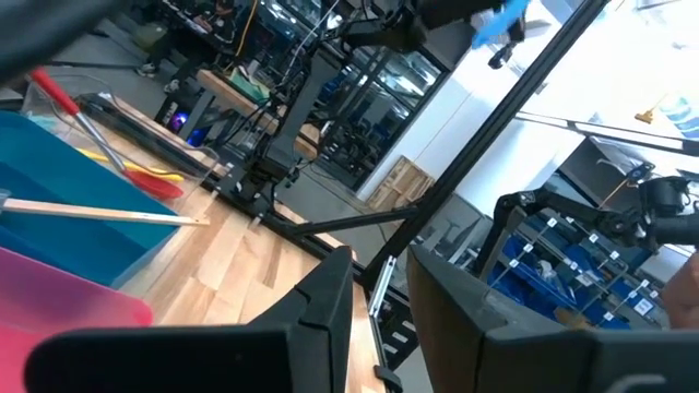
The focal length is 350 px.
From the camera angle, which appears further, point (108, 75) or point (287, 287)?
point (108, 75)

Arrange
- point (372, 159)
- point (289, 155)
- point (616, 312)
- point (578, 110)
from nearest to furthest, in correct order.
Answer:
point (289, 155) < point (372, 159) < point (578, 110) < point (616, 312)

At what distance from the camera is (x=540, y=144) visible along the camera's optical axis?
4.429 metres

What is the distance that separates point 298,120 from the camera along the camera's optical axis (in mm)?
790

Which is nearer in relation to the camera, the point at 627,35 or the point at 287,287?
the point at 287,287

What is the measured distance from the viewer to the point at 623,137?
3.148 metres

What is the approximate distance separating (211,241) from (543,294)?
5.257 metres

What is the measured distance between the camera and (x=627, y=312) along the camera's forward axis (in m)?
4.619

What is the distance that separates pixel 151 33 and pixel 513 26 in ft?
14.464

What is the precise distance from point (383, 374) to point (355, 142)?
2.030 meters

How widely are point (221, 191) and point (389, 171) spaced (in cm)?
452.2

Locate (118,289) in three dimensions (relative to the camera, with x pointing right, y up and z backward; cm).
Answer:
(-27.5, -10.6, -41.3)

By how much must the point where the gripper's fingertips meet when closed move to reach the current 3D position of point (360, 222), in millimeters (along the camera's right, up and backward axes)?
(11, -33, -731)

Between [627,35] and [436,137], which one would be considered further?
[436,137]

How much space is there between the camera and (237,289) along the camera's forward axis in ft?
1.840

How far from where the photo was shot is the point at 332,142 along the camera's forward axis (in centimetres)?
267.4

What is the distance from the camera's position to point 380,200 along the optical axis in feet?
17.430

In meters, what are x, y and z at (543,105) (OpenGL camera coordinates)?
(2.140, 1.059, -3.927)

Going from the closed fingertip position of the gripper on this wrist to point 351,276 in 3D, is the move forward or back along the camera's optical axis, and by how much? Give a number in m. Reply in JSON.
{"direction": "back", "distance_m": 0.021}

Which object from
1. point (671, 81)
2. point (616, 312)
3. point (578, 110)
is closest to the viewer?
point (671, 81)

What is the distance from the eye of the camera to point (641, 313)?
4.587 meters

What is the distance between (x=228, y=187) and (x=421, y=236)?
3.075 m

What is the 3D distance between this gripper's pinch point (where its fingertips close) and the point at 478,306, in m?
0.044

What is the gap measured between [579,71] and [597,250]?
2436 millimetres

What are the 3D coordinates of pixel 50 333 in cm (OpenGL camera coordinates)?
(-27.9, -12.4, -32.4)

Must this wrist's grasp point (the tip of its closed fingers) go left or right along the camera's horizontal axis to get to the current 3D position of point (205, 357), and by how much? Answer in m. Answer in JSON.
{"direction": "left", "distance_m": 0.025}

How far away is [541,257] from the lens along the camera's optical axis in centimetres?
474.1
